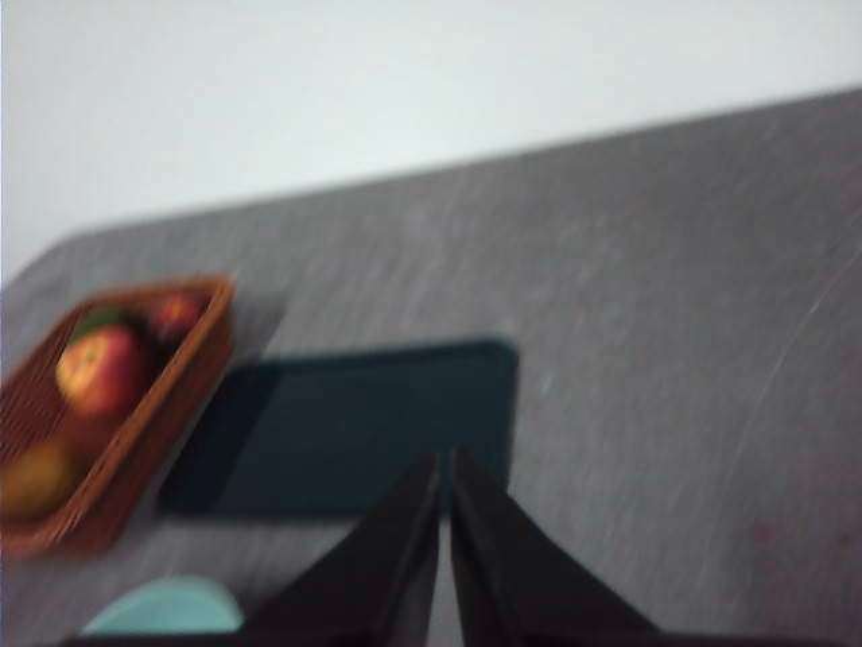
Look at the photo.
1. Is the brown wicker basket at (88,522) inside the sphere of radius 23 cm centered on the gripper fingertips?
no
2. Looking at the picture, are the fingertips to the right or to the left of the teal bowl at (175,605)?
right
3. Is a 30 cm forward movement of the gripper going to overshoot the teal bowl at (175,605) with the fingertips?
yes
